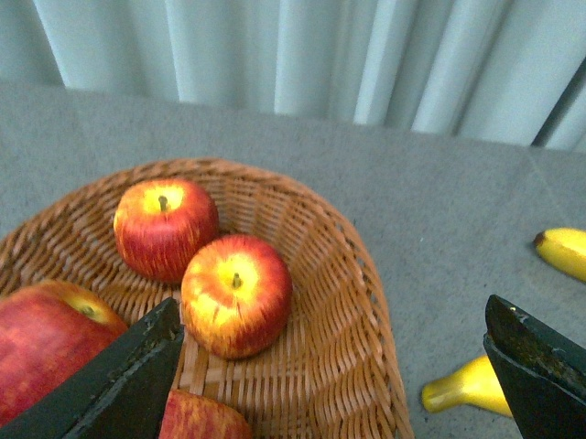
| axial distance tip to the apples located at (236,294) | 8 cm. |
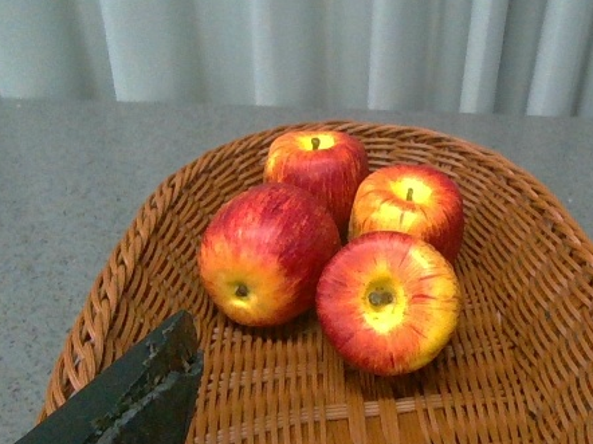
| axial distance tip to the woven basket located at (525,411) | 9 cm. |
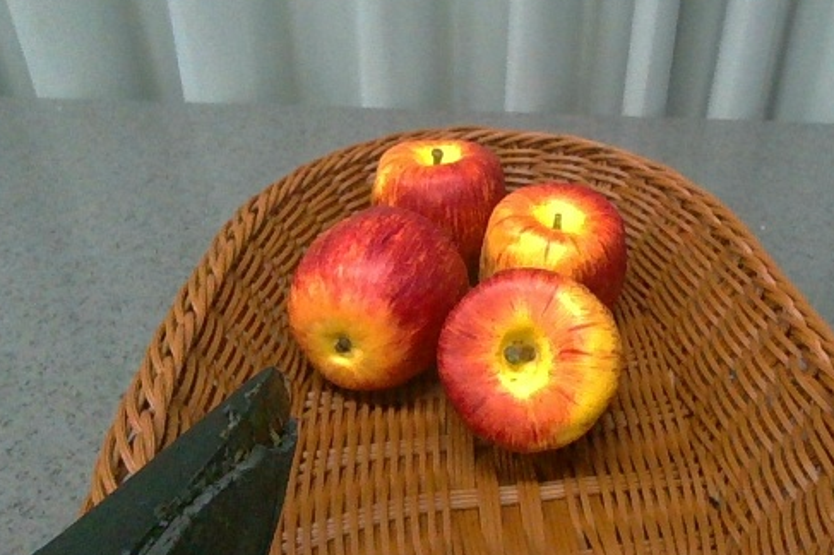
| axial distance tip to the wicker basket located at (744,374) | 13 cm. |
